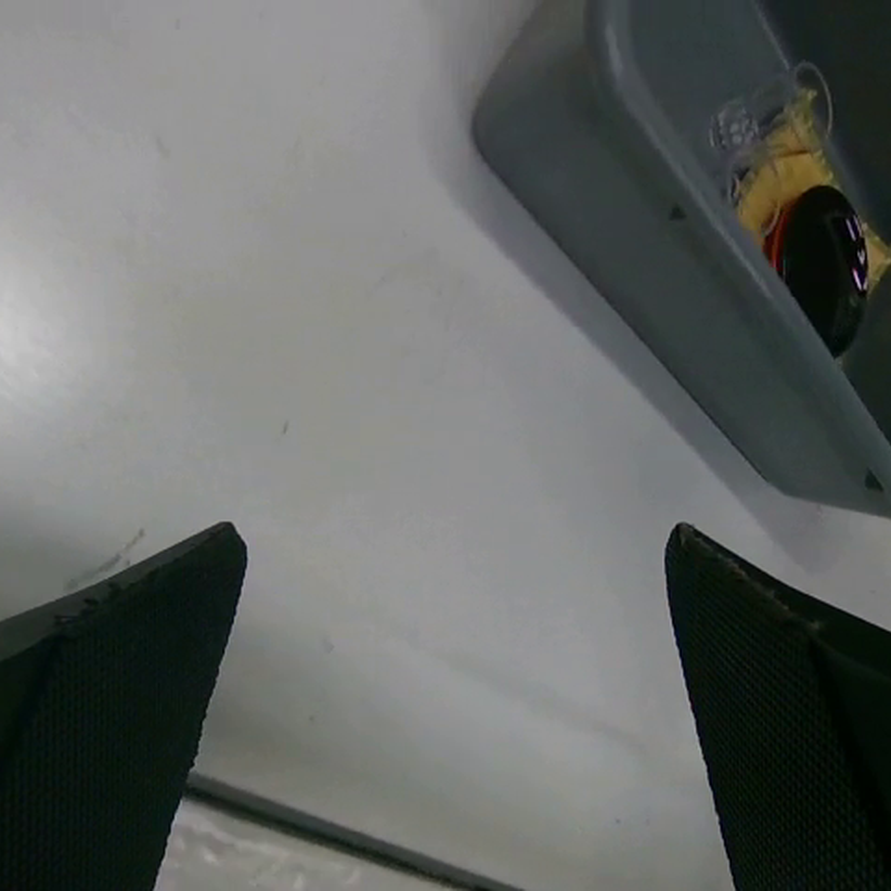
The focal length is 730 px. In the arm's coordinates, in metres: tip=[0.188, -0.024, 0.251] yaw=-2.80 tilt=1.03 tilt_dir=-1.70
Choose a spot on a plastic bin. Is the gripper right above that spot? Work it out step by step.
Plastic bin: at (596, 110)
Going straight down, the gripper lands at: (162, 478)
Gap right in the picture ≈ 0.164 m
Gap up in the picture ≈ 0.174 m
Picture right, in the arm's axes = (cos(yaw), sin(yaw)) = (cos(-2.80), sin(-2.80)) = (-0.942, -0.335)
Picture up, in the arm's axes = (-sin(yaw), cos(yaw)) = (0.335, -0.942)
Move = gap right × picture right + gap up × picture up = 0.164 × (-0.942, -0.335) + 0.174 × (0.335, -0.942) = (-0.096, -0.219) m
New position = tip + move = (0.188, -0.024) + (-0.096, -0.219) = (0.092, -0.243) m
Distance to move = √((-0.096)² + (-0.219)²) = 0.239 m
Lined up (within 0.02 m)? 0.239 ≥ 0.02, so no
